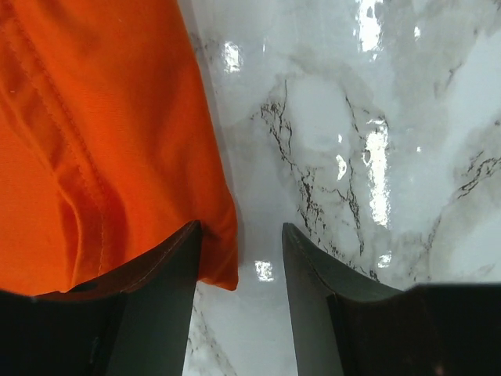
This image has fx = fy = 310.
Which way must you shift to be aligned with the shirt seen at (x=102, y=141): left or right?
left
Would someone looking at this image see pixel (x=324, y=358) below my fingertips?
yes
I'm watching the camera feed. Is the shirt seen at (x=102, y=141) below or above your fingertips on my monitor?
above
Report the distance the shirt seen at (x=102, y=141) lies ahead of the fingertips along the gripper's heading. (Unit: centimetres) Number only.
2.3
